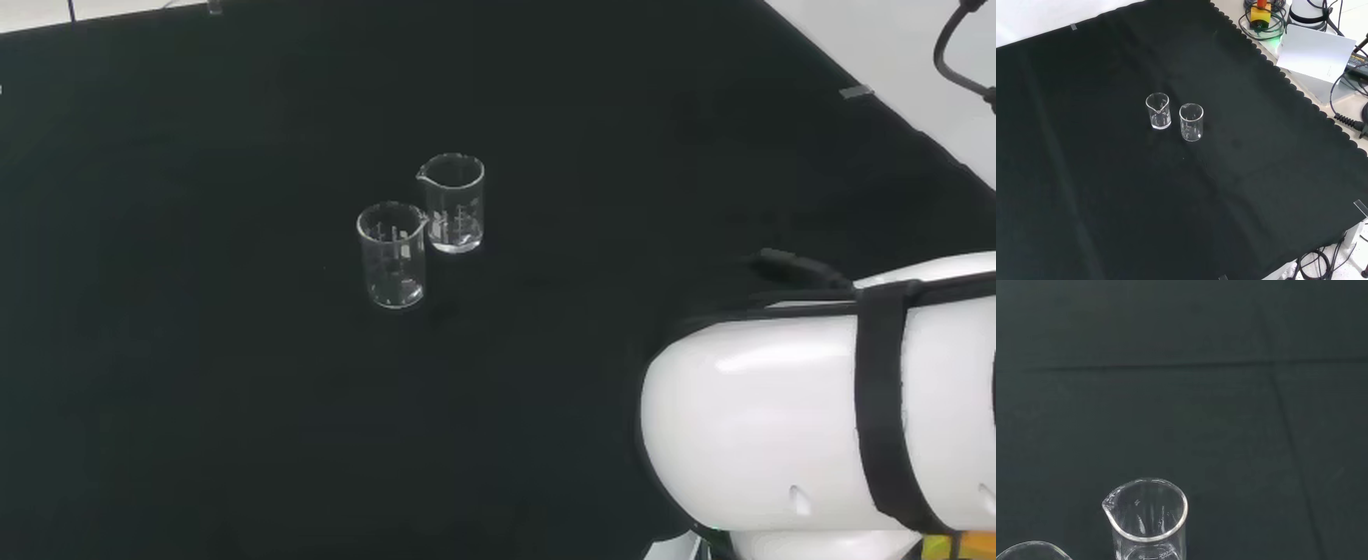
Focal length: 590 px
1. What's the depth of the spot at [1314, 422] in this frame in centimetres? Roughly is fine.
72
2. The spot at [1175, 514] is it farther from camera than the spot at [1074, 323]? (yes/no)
No
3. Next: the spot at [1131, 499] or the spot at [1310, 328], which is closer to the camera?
spot at [1131, 499]
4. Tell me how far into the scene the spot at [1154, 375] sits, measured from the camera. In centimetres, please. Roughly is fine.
78
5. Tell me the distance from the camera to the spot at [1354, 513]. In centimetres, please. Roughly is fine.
62
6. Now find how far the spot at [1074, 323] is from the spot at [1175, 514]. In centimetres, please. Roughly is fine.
44
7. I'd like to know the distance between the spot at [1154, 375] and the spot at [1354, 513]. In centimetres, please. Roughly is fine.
31
